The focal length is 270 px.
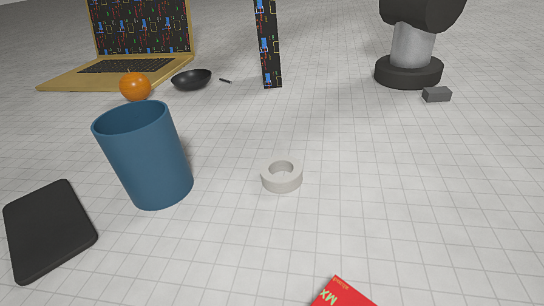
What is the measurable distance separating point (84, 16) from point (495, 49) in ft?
7.709

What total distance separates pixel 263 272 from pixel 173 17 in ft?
2.605

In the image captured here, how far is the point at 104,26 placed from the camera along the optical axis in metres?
0.863

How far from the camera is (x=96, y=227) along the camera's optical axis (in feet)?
1.050

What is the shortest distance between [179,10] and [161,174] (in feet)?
2.169

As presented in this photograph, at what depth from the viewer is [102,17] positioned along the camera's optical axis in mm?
855

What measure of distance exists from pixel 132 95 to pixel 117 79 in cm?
17.8

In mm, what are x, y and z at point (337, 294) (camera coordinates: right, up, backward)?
(49, -107, -205)

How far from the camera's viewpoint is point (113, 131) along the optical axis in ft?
1.066

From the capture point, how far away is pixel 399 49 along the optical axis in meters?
0.512

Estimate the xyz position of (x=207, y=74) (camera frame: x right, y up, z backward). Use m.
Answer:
(-0.153, 0.188, -0.652)

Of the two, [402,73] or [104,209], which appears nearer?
[104,209]

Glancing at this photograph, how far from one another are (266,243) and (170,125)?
167 mm

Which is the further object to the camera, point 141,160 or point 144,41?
point 144,41

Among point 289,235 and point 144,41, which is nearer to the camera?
point 289,235

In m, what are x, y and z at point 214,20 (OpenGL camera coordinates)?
(-0.275, 0.636, -1.308)

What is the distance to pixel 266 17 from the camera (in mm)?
510

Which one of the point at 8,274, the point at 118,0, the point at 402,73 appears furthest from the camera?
the point at 118,0

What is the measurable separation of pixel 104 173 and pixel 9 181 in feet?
0.492

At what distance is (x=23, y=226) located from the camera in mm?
322

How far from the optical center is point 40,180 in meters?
0.406

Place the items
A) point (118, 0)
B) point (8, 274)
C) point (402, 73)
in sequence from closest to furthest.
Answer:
point (8, 274) < point (402, 73) < point (118, 0)

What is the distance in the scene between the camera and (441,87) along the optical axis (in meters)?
0.483
